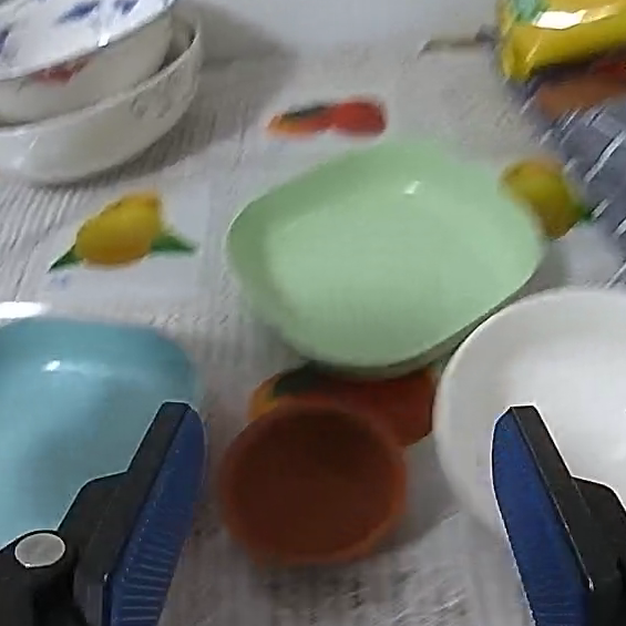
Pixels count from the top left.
Wider than 20 centimeters? I mean the brown cup.
[a] Yes
[b] No
b
Which sits in front relative to the camera, the green square dish or the white bowl?
[a] the white bowl
[b] the green square dish
a
From the camera, how far is the brown cup?
[a] 26.1 centimeters
[b] 15.7 centimeters
[c] 43.2 centimeters
[d] 9.5 centimeters
a
